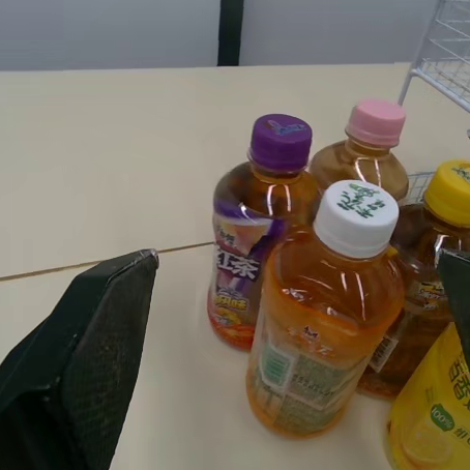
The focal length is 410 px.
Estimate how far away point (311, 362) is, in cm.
17.9
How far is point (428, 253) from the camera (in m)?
0.189
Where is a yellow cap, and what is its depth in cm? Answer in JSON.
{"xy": [463, 194], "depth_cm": 17.1}
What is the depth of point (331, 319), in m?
0.162
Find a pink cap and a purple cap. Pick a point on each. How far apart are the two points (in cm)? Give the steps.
Pink cap: at (376, 124), depth ≈ 21.7 cm
Purple cap: at (281, 140), depth ≈ 18.6 cm
Offset in the image plane ≈ 5.4 cm
Depth offset = 21.7 − 18.6 = 3.1 cm
Straight-line distance = √(offset in the image plane² + depth offset²) = √(5.4² + 3.1²) = 6.2 cm
